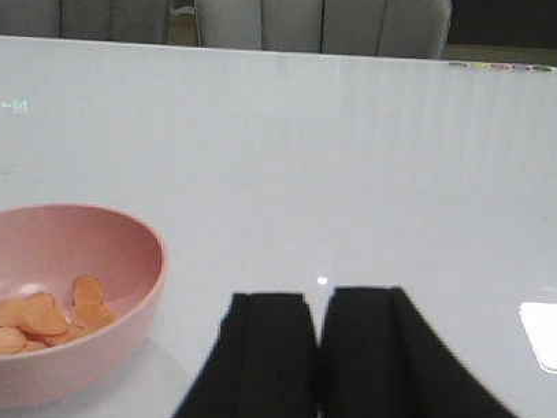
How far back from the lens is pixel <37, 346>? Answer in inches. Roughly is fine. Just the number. 15
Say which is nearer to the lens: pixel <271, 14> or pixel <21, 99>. pixel <21, 99>
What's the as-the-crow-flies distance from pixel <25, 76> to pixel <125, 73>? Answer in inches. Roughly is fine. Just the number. 4
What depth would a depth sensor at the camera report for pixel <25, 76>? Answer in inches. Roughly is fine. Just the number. 31
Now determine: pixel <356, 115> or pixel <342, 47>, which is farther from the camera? pixel <342, 47>
